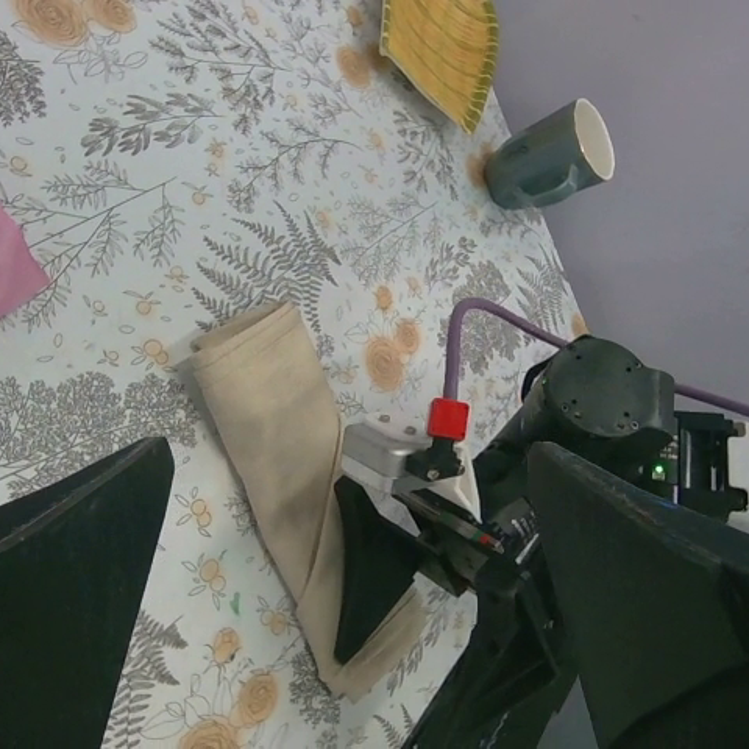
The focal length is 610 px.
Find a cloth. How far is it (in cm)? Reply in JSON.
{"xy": [256, 367], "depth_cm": 36.6}
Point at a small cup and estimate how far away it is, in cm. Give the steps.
Position in the image: (560, 155)
Edge pixels: (490, 191), (608, 132)
Span in pixels = √((608 − 490)² + (191 − 132)²) = 132 px
Real span ≈ 12.8 cm
Distance = focal length × real span ÷ span in pixels = 610 × 12.8 ÷ 132 = 59.2 cm
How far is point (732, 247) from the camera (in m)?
0.677
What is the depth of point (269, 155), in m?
0.444
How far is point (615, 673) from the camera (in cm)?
10.0
